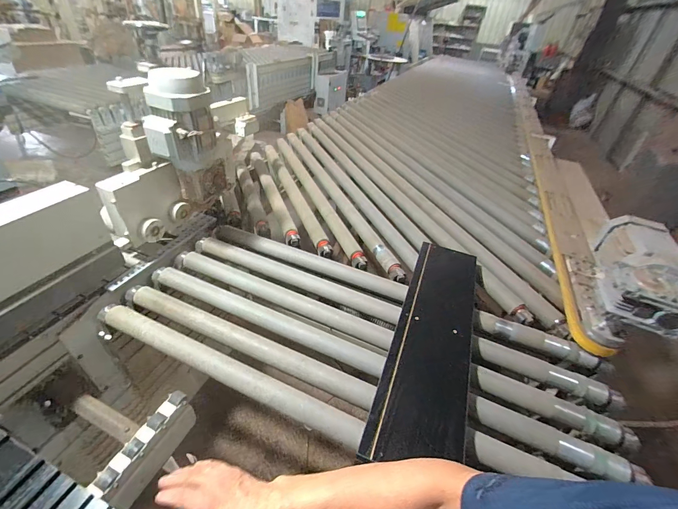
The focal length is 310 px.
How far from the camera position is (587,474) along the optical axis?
1.961 ft

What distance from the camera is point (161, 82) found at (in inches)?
28.22

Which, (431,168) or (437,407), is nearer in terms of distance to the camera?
(437,407)

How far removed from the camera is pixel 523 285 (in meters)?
0.979

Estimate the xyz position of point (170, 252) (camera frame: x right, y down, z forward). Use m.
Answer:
(-0.529, -0.006, 0.972)

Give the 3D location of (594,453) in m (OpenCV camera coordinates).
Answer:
(0.518, 0.402, 0.629)

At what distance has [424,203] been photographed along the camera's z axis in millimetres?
1334

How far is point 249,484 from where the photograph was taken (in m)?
0.426

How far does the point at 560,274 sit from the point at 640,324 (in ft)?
0.873

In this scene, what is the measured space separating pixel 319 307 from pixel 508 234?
2.699ft

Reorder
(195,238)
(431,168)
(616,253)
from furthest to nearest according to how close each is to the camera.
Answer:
(431,168) > (195,238) > (616,253)

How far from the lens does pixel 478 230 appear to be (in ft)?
4.229

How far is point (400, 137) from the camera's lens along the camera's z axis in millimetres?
2151

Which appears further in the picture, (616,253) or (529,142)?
(529,142)

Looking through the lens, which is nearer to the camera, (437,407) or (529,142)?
(437,407)

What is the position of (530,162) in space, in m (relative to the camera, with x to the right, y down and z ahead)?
(1.101, -0.529, 1.790)

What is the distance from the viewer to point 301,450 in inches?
54.44

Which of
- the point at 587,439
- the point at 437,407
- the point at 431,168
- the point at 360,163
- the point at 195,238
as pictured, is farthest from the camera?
the point at 431,168

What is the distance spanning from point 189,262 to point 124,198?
0.252m

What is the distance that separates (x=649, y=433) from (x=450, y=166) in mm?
1985

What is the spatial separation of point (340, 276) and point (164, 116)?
63.6cm

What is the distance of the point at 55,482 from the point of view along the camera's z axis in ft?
1.603

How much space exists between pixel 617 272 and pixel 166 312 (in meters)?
1.089
